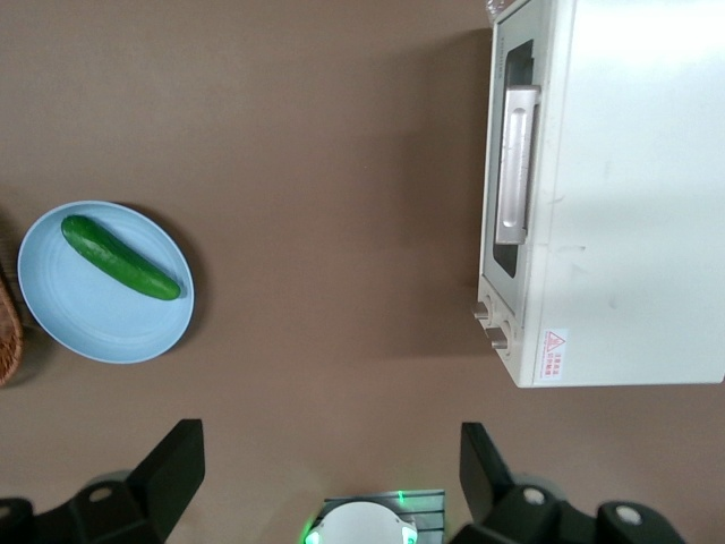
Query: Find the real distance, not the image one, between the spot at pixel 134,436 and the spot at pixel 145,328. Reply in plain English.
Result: The estimated distance from the spot at pixel 145,328 to the spot at pixel 134,436 is 7.8 inches.
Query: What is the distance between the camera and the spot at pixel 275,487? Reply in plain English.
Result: The camera's distance to the spot at pixel 275,487 comes out to 28.2 inches.
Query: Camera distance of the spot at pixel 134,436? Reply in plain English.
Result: The distance from the camera to the spot at pixel 134,436 is 26.7 inches.
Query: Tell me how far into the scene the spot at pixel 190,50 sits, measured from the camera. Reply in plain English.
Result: Along the camera's viewing axis, the spot at pixel 190,50 is 19.9 inches out.
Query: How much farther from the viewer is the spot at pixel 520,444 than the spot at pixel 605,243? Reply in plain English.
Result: From the camera, the spot at pixel 520,444 is more distant than the spot at pixel 605,243 by 12.7 inches.
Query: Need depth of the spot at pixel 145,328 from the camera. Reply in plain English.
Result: The z-distance from the camera to the spot at pixel 145,328 is 24.0 inches.
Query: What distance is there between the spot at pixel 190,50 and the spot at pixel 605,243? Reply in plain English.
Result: The spot at pixel 190,50 and the spot at pixel 605,243 are 19.4 inches apart.
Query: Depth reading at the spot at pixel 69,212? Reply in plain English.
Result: The spot at pixel 69,212 lies at roughly 21.5 inches from the camera.
